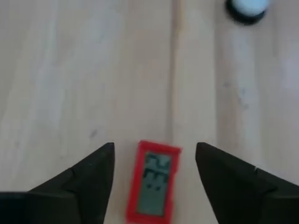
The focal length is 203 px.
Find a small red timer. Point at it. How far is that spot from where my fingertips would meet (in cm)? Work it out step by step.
Where the fingertips would meet: at (154, 149), depth ≈ 11.0 cm
Small red timer: at (154, 182), depth ≈ 15.3 cm
Ahead = object depth - fingertip depth = 15.3 - 11.0 = 4.3 cm
Right of the fingertips ≈ 0.4 cm
Down from the fingertips ≈ 3.3 cm
Distance = sqrt(ahead^2 + right^2 + down^2) = sqrt(4.3^2 + 0.4^2 + 3.3^2) = 5.4 cm
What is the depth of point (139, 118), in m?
0.179
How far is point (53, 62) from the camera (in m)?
0.182
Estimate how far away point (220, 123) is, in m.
0.187
